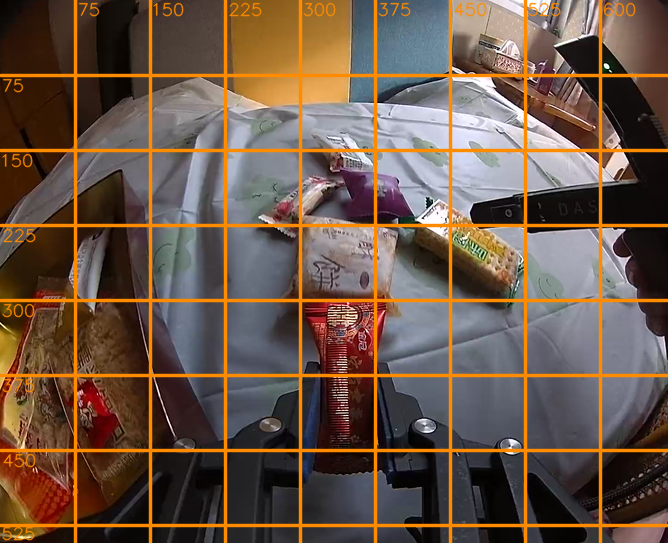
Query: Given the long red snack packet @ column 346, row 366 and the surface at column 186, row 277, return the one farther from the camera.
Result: the surface at column 186, row 277
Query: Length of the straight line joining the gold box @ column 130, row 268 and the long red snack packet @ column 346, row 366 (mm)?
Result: approx. 130 mm
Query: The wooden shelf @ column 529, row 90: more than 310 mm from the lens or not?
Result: yes
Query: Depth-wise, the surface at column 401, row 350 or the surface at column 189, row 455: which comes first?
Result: the surface at column 189, row 455
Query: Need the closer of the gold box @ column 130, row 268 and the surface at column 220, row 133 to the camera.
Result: the gold box @ column 130, row 268
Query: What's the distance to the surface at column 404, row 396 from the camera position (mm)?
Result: approx. 88 mm
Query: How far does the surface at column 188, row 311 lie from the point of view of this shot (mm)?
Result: approx. 178 mm
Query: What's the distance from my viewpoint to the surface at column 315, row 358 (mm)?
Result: approx. 158 mm
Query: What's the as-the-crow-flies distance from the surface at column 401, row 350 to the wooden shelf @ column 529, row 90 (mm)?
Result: approx. 1200 mm
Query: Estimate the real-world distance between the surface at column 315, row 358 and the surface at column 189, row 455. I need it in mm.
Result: approx. 104 mm
